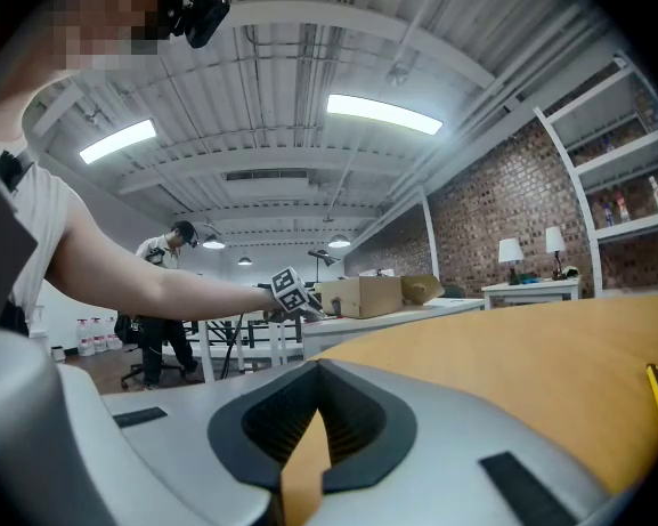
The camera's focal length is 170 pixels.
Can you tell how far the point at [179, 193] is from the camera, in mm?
It's roughly 2582 mm from the lens.
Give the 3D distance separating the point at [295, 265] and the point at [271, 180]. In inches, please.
My estimate is 104.4 in.
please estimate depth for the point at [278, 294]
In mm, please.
384 mm, roughly.
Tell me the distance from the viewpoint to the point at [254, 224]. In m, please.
It's 4.292 m away.
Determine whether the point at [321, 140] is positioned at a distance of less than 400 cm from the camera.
Yes.
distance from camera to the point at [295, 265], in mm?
The camera is 4743 mm from the point at [295, 265].
